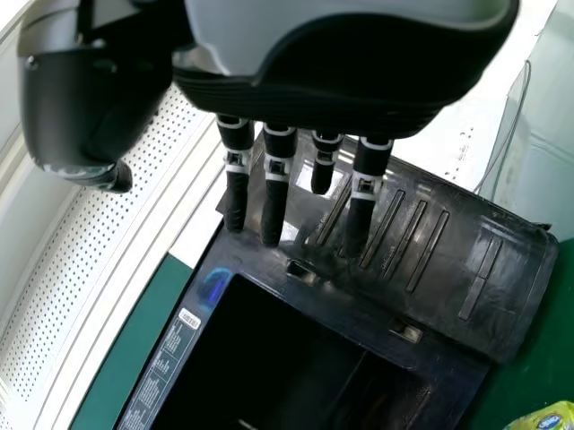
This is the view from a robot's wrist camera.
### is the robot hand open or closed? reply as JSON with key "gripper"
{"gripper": "open"}

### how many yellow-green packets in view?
just one

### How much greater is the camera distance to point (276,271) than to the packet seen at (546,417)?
Approximately 0.185 metres.

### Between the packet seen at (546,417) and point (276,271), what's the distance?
Looks like 0.219 metres.

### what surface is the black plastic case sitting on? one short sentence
It's sitting on a dark green surface.

